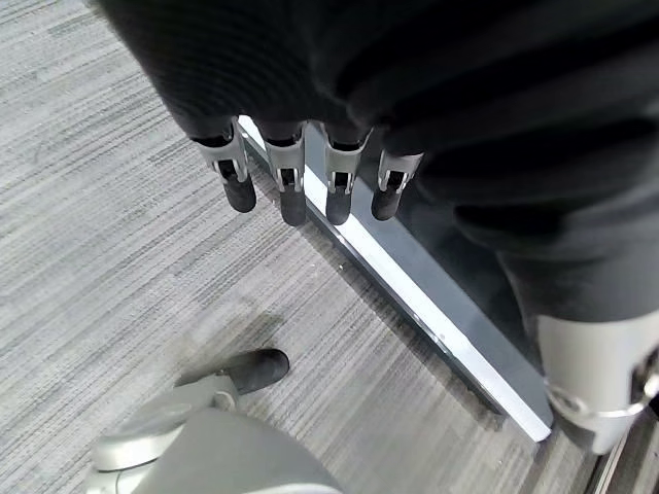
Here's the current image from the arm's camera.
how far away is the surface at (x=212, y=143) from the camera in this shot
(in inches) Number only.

4.5

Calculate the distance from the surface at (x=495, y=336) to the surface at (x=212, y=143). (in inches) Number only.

19.3

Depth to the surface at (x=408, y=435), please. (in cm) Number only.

57.1

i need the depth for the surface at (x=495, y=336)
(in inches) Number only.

19.1

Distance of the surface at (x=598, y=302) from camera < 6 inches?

yes

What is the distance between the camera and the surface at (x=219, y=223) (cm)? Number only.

56.0

